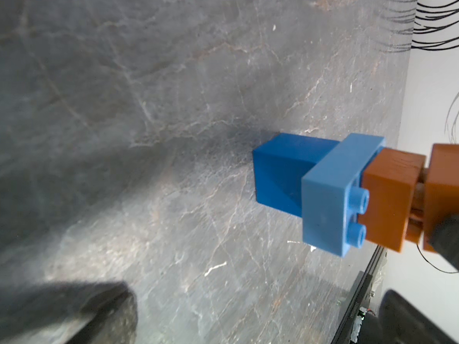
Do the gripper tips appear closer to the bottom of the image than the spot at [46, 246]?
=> Yes.
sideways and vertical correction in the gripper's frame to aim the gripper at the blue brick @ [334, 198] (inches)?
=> To line the gripper up with the blue brick @ [334, 198] in its own frame, it should move 1.2 in to the right and 1.1 in up.
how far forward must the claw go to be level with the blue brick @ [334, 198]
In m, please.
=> The blue brick @ [334, 198]: 0.020 m.
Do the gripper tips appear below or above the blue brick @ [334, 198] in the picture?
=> In the picture, the gripper tips are below the blue brick @ [334, 198].
